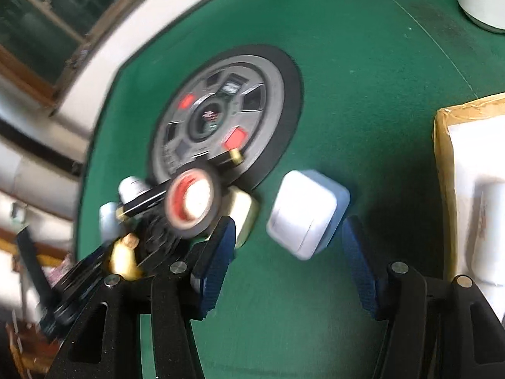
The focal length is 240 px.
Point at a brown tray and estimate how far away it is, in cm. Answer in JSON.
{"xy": [444, 141], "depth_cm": 11.6}
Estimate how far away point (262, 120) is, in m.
0.221
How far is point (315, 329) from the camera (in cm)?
13.3
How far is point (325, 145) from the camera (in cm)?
18.6
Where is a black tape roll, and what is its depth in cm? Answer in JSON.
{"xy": [190, 200], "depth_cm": 17.1}
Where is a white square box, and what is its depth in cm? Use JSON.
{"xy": [307, 213], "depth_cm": 13.4}
